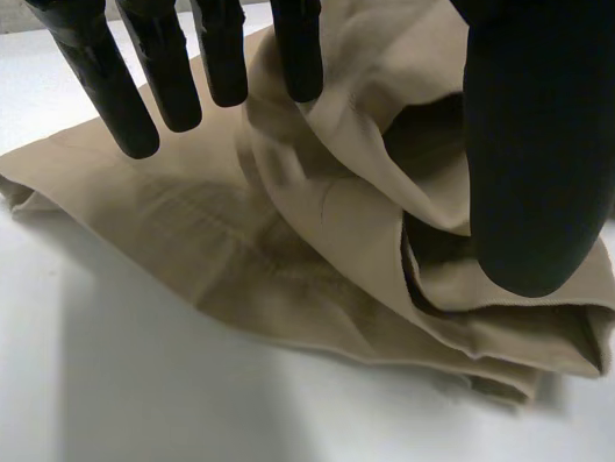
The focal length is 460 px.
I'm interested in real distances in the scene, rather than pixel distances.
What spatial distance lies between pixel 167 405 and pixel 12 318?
0.117 meters

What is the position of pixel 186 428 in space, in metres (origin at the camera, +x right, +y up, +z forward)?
(-0.063, -0.102, 0.235)

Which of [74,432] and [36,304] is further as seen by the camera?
[36,304]

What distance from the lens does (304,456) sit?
22.8cm

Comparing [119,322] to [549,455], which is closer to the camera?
[549,455]

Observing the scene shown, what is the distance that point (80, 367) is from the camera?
0.256 m

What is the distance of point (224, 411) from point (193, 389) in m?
0.022

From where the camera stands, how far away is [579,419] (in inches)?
9.69

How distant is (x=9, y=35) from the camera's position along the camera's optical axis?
1.927ft

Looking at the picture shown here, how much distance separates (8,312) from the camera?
0.908 ft

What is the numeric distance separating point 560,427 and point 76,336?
27.6 centimetres

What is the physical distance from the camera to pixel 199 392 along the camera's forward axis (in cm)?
24.9

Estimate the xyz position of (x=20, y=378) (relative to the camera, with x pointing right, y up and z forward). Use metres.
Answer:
(-0.159, -0.082, 0.249)

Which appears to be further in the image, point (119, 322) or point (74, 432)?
point (119, 322)

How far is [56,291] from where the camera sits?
0.948 feet

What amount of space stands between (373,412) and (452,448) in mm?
43

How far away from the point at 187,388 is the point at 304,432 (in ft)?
0.222

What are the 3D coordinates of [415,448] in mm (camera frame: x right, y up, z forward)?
(55, -111, 233)

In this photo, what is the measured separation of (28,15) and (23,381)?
21.73 inches

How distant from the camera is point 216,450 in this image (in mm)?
228

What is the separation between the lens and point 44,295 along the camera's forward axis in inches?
11.28
